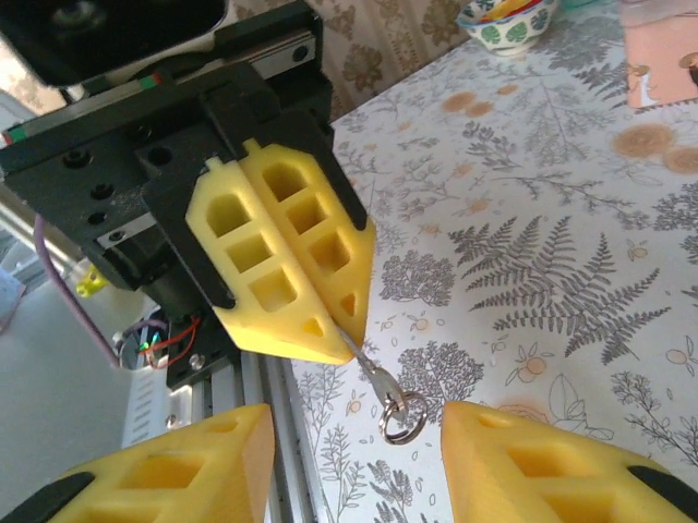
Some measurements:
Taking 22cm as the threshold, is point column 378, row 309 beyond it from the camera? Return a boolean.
True
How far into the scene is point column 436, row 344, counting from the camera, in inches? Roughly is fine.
About 11in
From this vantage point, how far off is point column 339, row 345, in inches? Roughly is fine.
About 5in
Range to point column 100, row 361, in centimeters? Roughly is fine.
About 45cm
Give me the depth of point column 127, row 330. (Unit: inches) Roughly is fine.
About 18in
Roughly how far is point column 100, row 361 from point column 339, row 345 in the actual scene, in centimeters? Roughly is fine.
About 43cm
